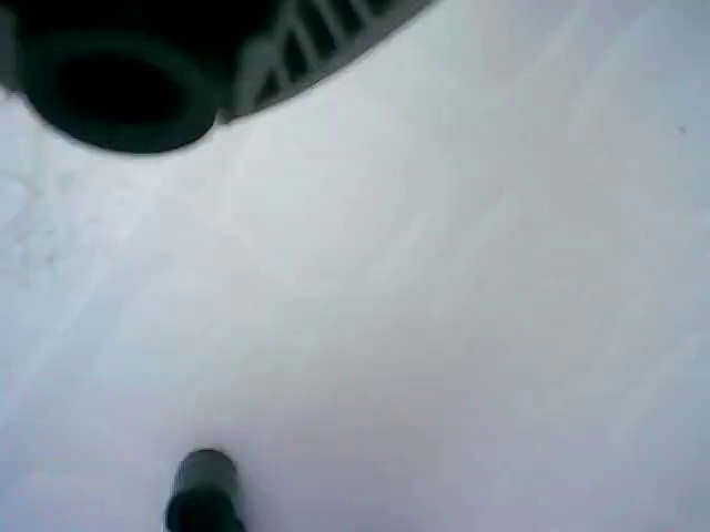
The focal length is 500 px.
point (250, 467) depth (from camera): 11 in.
